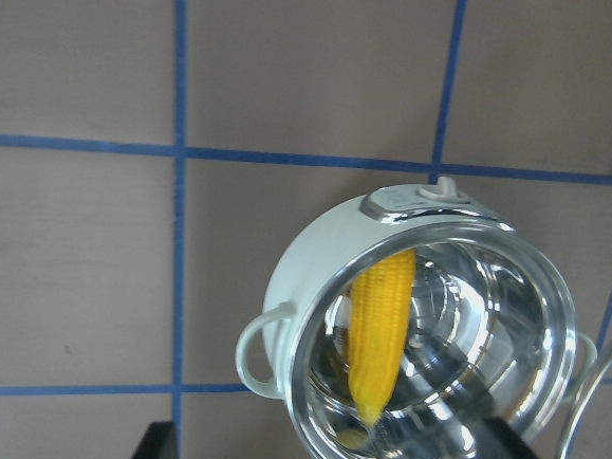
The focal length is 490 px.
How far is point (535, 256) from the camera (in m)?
0.370
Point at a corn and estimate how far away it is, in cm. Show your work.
Pixel: (381, 291)
Endpoints: (349, 333), (404, 340)
Size in the image = √((404 - 349)² + (340 - 333)²) = 55 px
Physical size ≈ 4.7 cm
Depth = focal length × physical size / size in the image = 490 × 4.7 / 55 = 41.9 cm
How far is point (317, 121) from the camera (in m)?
0.443
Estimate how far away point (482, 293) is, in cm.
45.6
